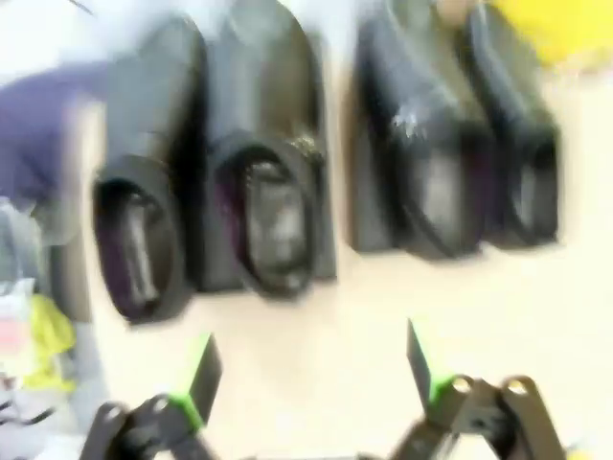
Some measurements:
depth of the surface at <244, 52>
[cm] 24.0 cm
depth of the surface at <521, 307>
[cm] 40.3 cm
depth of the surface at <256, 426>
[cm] 38.0 cm
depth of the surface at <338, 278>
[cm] 38.9 cm
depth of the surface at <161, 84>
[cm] 23.6 cm
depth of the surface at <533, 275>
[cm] 40.5 cm
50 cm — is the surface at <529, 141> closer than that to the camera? yep
